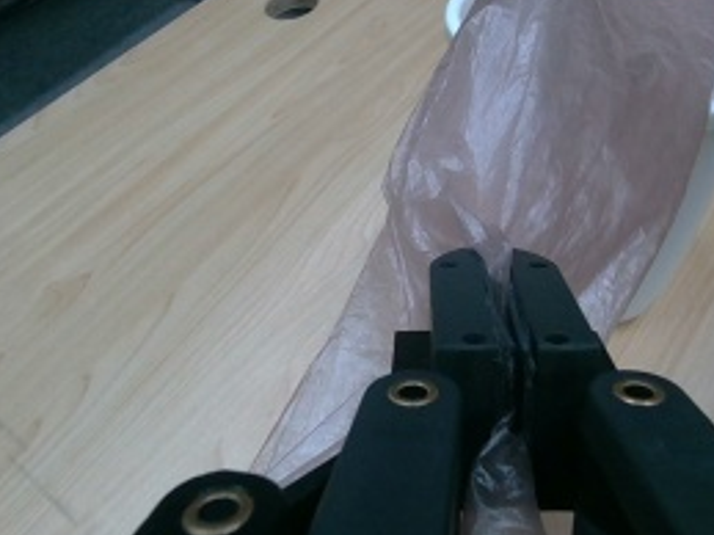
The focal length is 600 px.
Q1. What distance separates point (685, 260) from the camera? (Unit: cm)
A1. 32.6 cm

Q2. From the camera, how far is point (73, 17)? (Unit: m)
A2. 1.976 m

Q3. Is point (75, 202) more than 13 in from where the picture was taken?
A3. yes

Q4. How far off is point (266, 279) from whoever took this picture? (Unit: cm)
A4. 37.8 cm

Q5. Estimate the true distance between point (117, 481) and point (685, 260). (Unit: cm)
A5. 33.1 cm

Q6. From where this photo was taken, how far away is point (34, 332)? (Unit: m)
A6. 0.389 m

